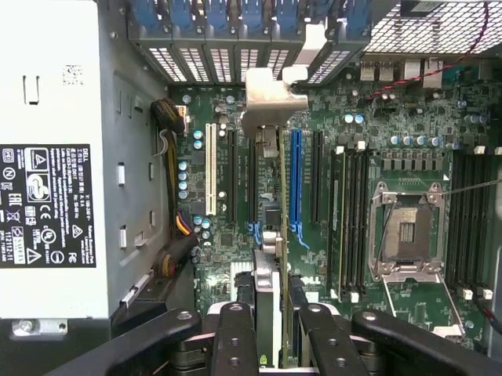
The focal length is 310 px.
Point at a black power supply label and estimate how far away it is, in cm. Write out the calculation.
Position in the image: (45, 183)
Edges: (47, 145), (47, 267)
Size in pixels = 267 − 145 = 122 px
Real size ≈ 6.4 cm
Depth = focal length × real size / size in pixels = 310 × 6.4 / 122 = 16.3 cm
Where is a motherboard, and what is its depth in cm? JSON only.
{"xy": [406, 145], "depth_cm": 30.0}
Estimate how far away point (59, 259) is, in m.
0.16
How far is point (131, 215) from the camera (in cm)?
20.0
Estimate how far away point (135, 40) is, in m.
0.19
